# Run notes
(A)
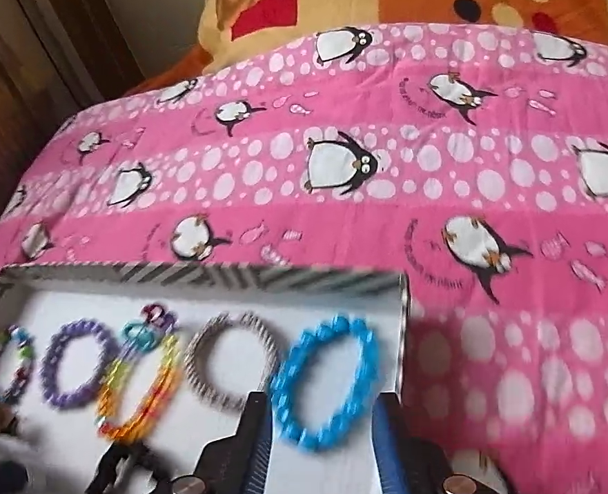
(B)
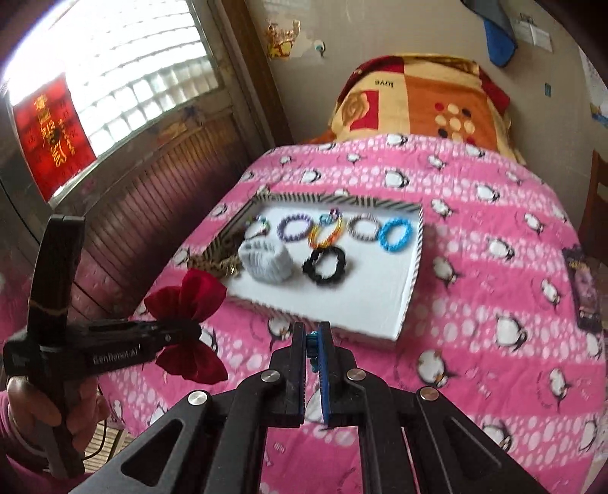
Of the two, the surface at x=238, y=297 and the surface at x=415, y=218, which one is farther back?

The surface at x=415, y=218

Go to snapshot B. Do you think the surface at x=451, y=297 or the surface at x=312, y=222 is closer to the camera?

The surface at x=451, y=297

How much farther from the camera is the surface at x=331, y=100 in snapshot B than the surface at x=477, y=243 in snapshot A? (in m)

0.458 m

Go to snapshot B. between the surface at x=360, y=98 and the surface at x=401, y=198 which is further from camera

The surface at x=360, y=98

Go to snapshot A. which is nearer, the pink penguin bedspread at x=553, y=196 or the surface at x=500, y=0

The pink penguin bedspread at x=553, y=196

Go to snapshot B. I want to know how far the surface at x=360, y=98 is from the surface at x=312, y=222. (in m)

0.453 m

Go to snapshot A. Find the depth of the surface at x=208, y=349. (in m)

0.231 m

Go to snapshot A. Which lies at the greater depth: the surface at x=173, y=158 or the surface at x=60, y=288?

The surface at x=173, y=158

